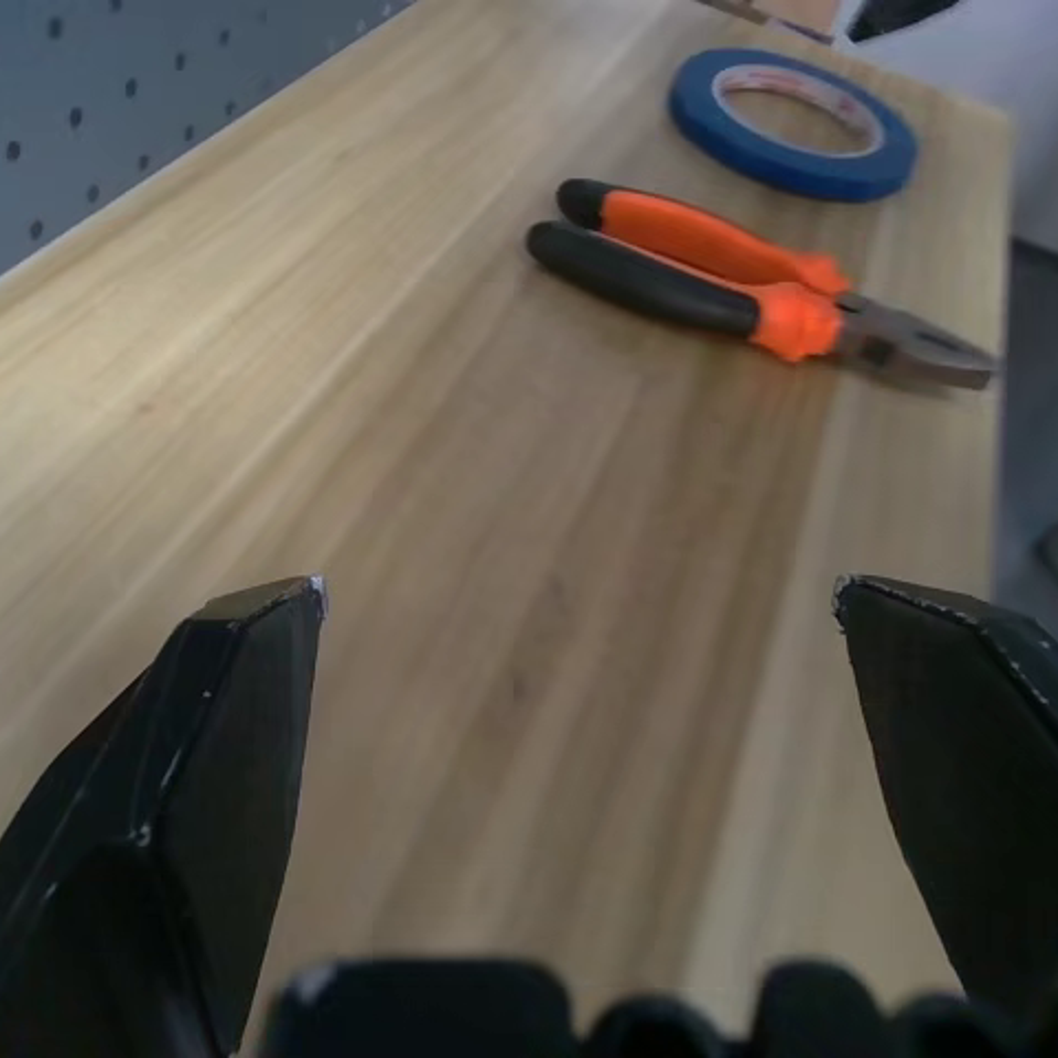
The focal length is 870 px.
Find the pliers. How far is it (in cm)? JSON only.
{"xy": [673, 263], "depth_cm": 28.0}
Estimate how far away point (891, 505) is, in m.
0.259
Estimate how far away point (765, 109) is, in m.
0.417
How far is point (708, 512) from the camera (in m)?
0.244
